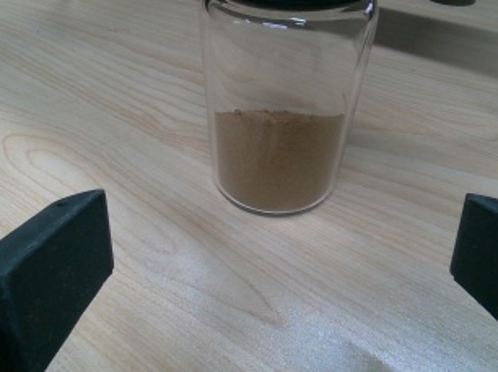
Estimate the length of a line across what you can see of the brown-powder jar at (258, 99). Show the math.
Real span ≈ 4.4 cm
Endpoints: (205, 99), (355, 99)
Span in pixels = 355 - 205 = 150 px
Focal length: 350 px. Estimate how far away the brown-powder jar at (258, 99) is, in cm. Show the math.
Distance from the camera = focal length * real span / span in pixels = 350 * 4.4 / 150 = 10.3 cm
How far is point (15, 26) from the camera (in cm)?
24.4
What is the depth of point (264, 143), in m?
0.105
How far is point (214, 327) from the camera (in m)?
0.098
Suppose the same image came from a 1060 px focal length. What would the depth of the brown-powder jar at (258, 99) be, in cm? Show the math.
Distance from the camera = focal length * real span / span in pixels = 1060 * 4.4 / 150 = 31.1 cm
